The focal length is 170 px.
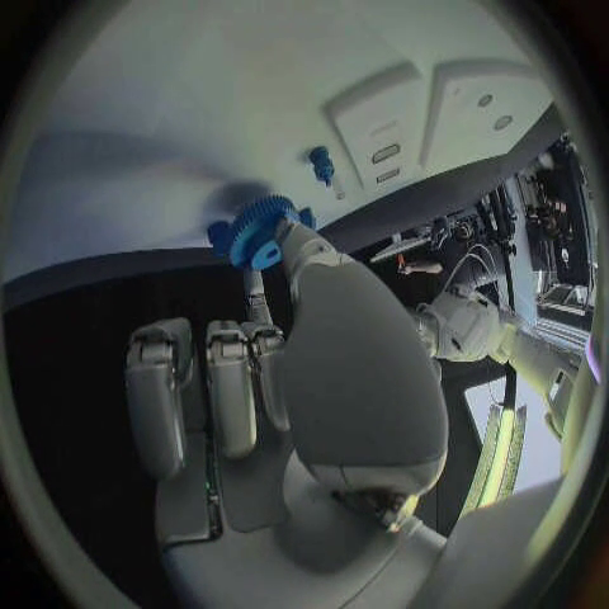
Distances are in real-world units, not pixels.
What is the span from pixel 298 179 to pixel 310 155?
25mm

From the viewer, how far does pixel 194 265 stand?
23.0 centimetres

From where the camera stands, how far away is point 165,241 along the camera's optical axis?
125 mm

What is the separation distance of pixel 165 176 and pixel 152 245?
7.9 cm

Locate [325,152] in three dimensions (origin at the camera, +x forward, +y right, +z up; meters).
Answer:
(0.097, 0.017, 0.080)

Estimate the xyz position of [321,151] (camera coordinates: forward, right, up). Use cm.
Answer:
(9.6, 1.5, 8.0)

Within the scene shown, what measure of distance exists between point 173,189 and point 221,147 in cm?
3.8

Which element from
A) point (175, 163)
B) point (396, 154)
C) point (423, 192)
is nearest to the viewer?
point (175, 163)

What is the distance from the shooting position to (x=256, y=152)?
0.084 metres

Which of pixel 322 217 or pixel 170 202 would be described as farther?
pixel 322 217

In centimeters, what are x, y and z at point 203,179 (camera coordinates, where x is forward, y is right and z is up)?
(8.5, -5.8, 6.1)

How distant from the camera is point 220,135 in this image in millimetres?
63

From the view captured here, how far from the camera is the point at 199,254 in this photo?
20.3 centimetres

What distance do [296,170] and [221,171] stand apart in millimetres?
54

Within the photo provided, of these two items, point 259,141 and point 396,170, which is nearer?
point 259,141

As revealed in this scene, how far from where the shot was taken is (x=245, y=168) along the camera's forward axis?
9.2cm

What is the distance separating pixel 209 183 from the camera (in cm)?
9.1

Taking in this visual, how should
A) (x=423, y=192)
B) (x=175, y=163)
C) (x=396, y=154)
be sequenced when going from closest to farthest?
(x=175, y=163) → (x=396, y=154) → (x=423, y=192)

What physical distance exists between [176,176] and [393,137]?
0.138 metres

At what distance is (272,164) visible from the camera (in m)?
0.098

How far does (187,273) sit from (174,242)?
10.5cm

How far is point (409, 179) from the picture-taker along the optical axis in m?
0.154

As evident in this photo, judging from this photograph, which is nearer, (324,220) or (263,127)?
(263,127)
